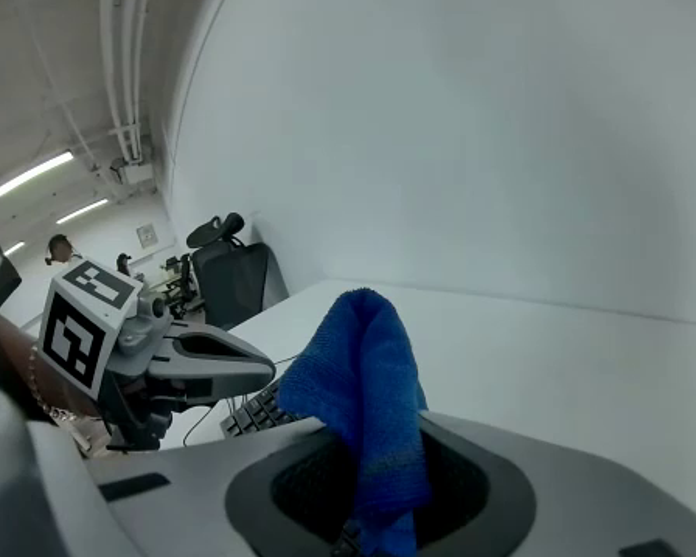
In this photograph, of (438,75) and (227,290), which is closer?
(438,75)

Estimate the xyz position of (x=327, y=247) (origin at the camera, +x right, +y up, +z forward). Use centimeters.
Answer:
(-6.5, 9.5, 72.4)

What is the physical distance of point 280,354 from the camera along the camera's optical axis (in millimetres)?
435

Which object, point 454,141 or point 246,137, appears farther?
point 246,137

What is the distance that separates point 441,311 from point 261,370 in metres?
0.317

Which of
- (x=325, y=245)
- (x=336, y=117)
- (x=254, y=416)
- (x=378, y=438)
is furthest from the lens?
(x=325, y=245)

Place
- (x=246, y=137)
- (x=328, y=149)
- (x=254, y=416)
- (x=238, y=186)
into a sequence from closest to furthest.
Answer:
(x=254, y=416) → (x=328, y=149) → (x=246, y=137) → (x=238, y=186)

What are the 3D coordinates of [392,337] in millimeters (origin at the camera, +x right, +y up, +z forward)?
(18, -25, 95)

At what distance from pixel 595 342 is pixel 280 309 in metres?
0.688

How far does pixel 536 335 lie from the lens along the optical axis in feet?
0.839

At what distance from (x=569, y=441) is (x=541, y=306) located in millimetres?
241

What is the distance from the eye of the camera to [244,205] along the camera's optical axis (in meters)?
1.083

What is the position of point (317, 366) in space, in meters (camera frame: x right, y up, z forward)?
(-0.012, -0.034, 0.089)

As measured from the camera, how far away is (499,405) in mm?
194

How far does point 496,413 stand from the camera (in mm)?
187

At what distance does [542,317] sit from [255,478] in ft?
1.307

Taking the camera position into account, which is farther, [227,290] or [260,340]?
[227,290]

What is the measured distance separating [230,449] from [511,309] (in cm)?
40.7

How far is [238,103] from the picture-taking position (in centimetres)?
83.2

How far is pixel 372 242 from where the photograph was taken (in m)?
0.581

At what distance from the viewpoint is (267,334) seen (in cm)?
52.9

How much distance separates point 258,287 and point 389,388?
1.081 m

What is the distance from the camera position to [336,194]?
0.608 metres
